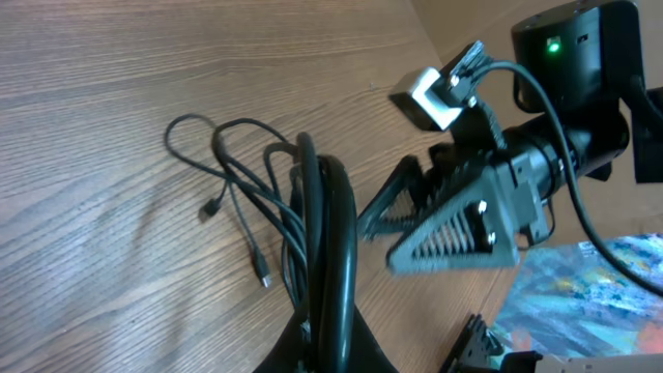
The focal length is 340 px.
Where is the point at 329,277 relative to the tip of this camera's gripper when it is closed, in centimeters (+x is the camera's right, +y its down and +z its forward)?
(0.0, -1.5, -2.3)

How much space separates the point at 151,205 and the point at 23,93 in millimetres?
155

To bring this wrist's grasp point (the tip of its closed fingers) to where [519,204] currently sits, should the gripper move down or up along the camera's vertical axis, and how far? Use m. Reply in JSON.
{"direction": "up", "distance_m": 0.023}

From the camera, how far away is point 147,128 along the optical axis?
15.08 inches

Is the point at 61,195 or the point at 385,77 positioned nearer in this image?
the point at 61,195

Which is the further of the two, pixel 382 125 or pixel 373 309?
pixel 382 125

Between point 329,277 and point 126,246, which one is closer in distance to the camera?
point 329,277

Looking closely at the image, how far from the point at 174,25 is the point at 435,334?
0.627 m

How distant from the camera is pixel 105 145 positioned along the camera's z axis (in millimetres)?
350

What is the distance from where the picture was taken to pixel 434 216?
7.91 inches

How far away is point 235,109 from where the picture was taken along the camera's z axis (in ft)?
1.524

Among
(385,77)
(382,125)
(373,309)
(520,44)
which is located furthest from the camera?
(385,77)

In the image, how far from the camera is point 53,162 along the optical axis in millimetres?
319

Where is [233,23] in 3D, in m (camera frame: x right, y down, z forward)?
(-0.150, -0.249, 0.508)

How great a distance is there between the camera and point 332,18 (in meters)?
0.667

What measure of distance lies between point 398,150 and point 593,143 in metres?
0.436

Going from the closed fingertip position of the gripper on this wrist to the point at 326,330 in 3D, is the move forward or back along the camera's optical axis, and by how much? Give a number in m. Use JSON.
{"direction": "back", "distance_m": 0.027}

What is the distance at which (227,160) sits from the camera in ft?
1.392

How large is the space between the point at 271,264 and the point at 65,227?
21.7 centimetres

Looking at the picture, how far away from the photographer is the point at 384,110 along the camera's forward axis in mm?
684

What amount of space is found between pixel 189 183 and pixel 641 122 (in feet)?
1.348

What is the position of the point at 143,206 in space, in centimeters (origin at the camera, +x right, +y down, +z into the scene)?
(-20.1, 2.1, 35.6)

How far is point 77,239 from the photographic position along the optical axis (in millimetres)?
313

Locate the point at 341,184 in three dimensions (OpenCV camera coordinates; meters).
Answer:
(0.002, -0.001, 0.082)

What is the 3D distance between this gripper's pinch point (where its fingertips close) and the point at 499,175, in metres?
0.150

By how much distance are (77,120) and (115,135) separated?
35 millimetres

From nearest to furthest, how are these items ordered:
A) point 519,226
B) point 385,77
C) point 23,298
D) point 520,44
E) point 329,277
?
point 329,277, point 519,226, point 520,44, point 23,298, point 385,77
